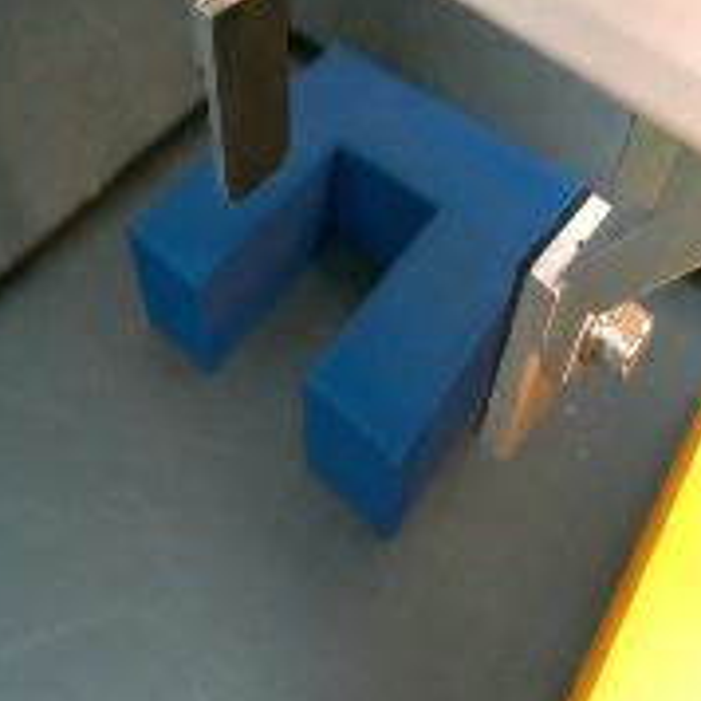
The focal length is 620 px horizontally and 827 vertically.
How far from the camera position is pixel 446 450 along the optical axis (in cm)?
17.9

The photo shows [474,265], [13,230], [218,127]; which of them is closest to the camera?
[218,127]

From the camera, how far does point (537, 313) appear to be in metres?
0.112

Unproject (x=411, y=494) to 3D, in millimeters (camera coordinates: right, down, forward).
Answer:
(16, 29, 165)

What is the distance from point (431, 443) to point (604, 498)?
54 mm

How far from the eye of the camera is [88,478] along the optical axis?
173 mm

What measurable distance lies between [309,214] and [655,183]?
5.00 inches

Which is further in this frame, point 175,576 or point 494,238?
point 494,238

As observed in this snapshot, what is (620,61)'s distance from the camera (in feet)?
0.221

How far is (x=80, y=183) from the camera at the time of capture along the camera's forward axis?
0.221 meters

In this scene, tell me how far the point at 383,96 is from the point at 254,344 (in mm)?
79

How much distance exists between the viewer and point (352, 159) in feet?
0.674

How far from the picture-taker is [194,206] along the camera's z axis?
0.188 m

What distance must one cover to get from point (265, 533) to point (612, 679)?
9.0 cm

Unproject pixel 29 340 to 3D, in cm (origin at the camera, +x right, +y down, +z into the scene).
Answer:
(-10.6, -0.2, 19.9)

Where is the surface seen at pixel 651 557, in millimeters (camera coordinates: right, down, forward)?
(62, 32, 127)

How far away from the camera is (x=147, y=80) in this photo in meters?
0.239

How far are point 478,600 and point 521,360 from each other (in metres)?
0.062

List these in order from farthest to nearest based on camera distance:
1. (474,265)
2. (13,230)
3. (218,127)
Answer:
(13,230)
(474,265)
(218,127)

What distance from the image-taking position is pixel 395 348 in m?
0.162

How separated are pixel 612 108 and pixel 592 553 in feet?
0.412

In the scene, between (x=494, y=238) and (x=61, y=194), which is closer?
(x=494, y=238)

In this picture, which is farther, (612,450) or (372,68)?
(372,68)
